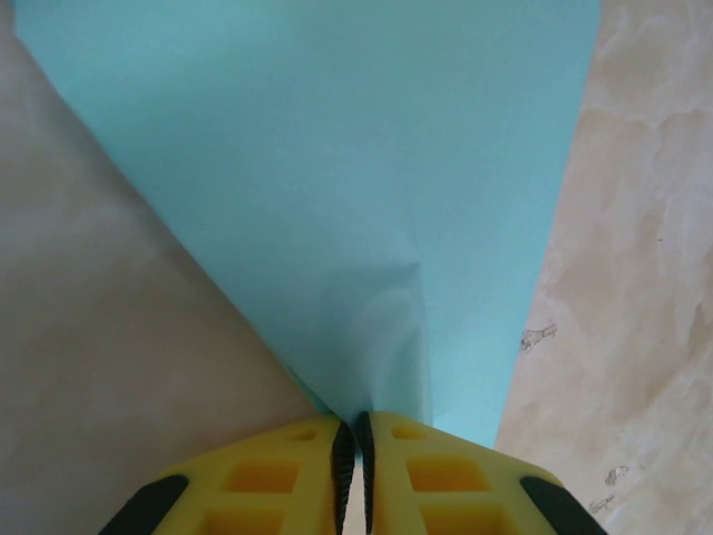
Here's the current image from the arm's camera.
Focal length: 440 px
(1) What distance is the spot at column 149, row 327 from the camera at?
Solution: 7.2 centimeters
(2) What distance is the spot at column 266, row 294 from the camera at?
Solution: 8.0 centimeters
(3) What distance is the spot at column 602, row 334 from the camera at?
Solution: 12.2 centimeters
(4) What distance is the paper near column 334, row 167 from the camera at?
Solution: 8.0 centimeters
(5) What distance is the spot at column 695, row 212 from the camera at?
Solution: 12.7 centimeters
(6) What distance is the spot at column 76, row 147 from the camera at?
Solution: 6.2 centimeters
